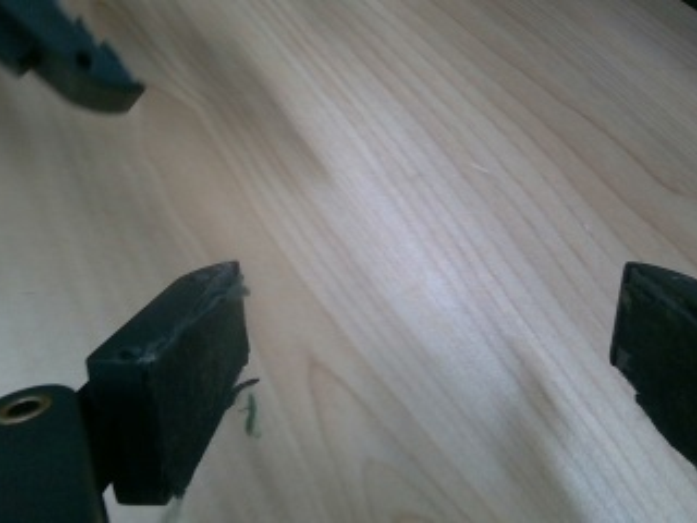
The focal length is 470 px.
When the surface at 194,234 and the surface at 682,306 are compared by distance to the camera, the closer is the surface at 682,306.
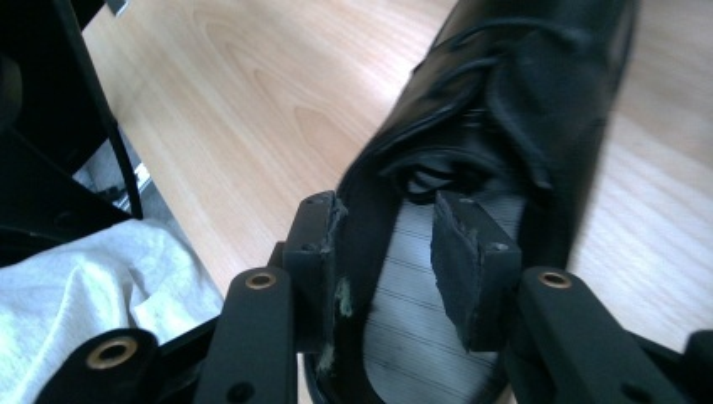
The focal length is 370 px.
When the surface at 305,59 and the surface at 559,275 are compared by distance to the camera, the closer is the surface at 559,275.
